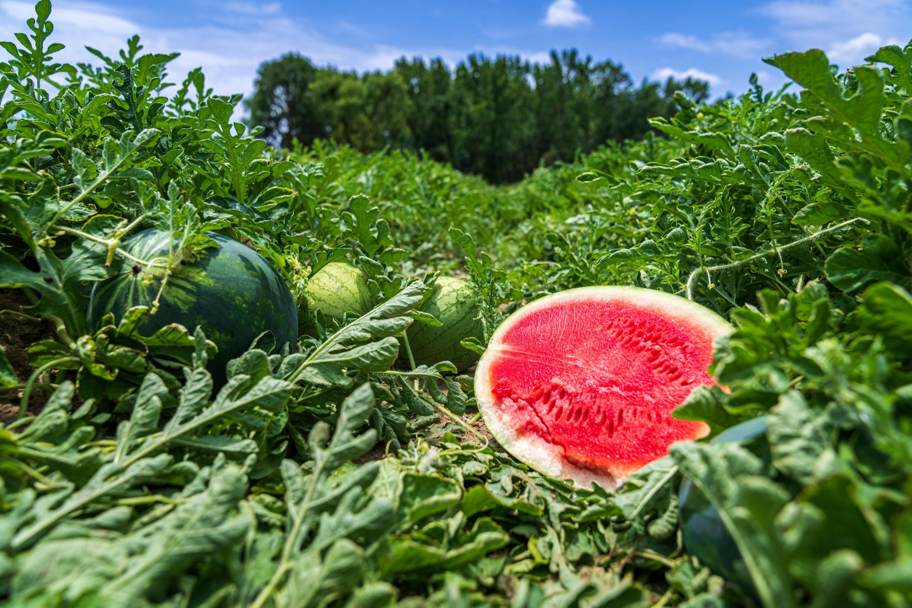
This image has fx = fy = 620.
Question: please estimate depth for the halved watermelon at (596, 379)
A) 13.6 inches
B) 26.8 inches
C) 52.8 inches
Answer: B

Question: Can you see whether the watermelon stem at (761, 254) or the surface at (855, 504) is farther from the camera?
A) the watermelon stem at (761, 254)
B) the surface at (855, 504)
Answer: A

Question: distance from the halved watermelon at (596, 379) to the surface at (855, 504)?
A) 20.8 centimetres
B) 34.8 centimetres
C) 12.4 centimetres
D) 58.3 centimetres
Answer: B

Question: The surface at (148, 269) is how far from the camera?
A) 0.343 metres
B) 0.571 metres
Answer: B

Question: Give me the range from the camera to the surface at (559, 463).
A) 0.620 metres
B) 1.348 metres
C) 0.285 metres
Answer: A

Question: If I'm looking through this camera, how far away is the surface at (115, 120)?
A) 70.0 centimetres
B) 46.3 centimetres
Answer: A

